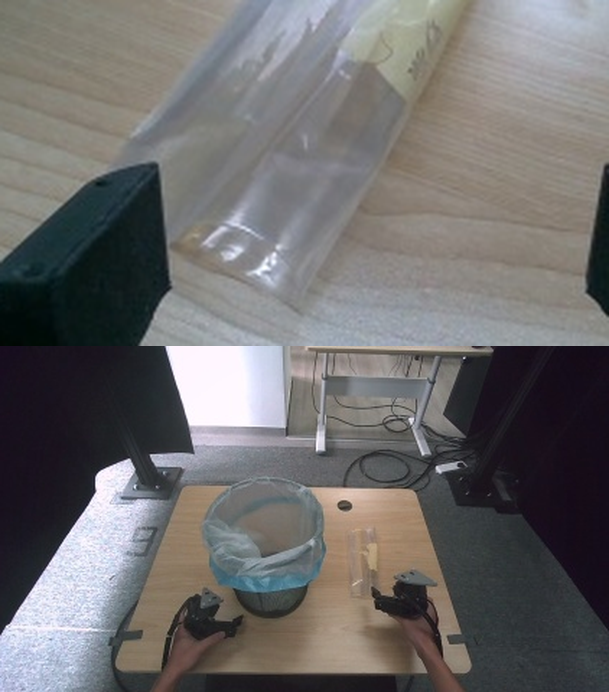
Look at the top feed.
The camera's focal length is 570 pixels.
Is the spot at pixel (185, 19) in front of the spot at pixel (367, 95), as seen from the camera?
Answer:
no
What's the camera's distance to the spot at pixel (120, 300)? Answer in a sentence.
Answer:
Relative to the camera, the spot at pixel (120, 300) sits at a depth of 8.1 centimetres.
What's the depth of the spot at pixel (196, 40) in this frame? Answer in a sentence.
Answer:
From the lens, the spot at pixel (196, 40) is about 21.0 centimetres away.
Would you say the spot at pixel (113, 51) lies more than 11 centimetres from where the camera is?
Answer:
yes
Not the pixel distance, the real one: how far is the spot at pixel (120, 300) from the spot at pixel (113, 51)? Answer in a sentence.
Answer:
The spot at pixel (120, 300) and the spot at pixel (113, 51) sit about 14.7 centimetres from each other.
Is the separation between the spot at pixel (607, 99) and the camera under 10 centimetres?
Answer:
no
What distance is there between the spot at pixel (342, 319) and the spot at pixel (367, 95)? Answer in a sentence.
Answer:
A string stretched from the spot at pixel (342, 319) to the spot at pixel (367, 95) would measure 6.1 centimetres.
